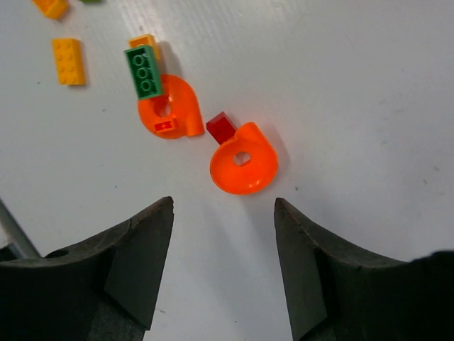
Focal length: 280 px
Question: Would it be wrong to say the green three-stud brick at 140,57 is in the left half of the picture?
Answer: no

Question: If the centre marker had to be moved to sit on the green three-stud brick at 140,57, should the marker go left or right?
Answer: left

